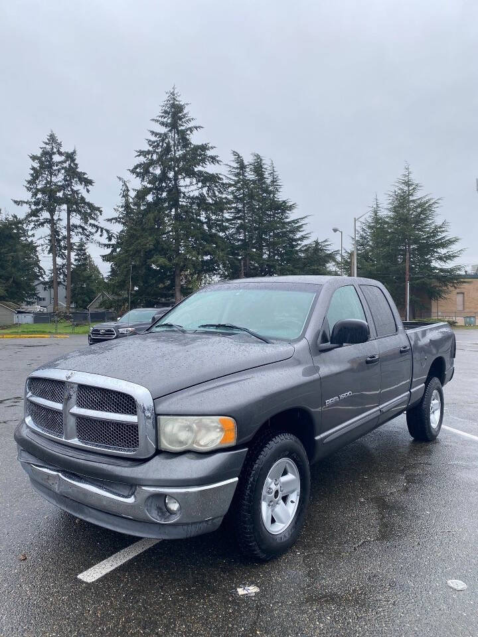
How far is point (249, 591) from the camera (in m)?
2.682
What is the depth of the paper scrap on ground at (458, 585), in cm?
273.6
